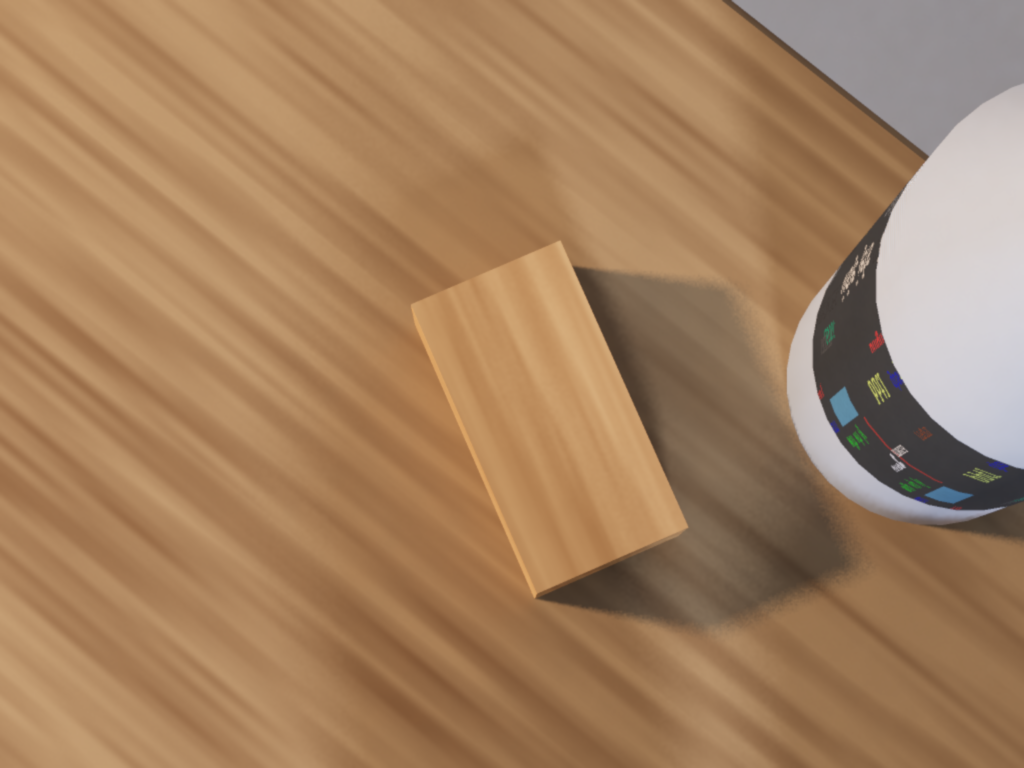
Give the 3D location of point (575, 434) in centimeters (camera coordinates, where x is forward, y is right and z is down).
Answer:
(45.9, 1.3, 1.0)

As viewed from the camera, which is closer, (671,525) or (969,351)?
(969,351)

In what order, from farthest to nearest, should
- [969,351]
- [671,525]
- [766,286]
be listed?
[766,286], [671,525], [969,351]

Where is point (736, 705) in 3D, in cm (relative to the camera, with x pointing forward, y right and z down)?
(47.8, 4.6, 6.7)

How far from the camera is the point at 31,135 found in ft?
1.617

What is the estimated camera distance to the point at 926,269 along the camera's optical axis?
34.3cm

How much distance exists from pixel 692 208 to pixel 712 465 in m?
0.055

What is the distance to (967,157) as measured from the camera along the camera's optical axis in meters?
0.341

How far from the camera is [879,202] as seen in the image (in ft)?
1.616

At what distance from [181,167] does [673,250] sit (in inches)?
4.18

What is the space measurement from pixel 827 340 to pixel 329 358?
0.114m

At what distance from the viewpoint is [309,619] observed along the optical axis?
1.574ft

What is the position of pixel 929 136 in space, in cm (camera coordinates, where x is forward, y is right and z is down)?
(139.0, 25.1, -14.9)

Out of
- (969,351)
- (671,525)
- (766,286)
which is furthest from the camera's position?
(766,286)

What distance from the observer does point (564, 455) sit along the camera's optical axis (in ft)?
1.504

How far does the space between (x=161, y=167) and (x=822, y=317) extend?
5.82 inches

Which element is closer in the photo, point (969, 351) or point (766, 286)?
point (969, 351)

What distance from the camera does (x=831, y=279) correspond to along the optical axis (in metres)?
0.454

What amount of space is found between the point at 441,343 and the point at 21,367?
93 mm

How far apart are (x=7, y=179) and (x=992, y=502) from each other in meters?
0.217

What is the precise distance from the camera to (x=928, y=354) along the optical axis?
13.70 inches

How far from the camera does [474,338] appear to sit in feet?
1.514

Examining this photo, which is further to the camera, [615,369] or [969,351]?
[615,369]
